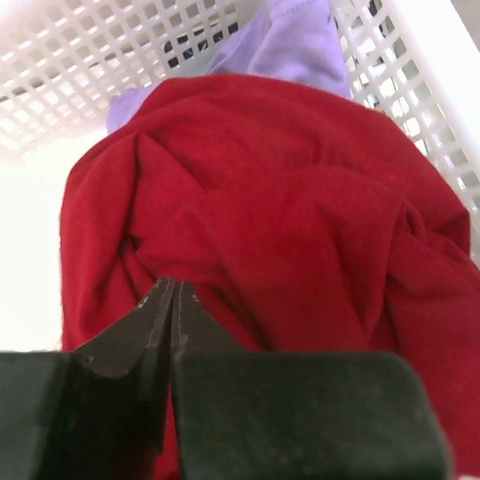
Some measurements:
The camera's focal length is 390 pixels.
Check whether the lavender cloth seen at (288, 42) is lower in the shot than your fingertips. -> no
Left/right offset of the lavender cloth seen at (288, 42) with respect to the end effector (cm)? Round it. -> right 6 cm
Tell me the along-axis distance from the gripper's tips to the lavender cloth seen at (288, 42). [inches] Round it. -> 6 in
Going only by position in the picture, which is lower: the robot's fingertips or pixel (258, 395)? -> pixel (258, 395)
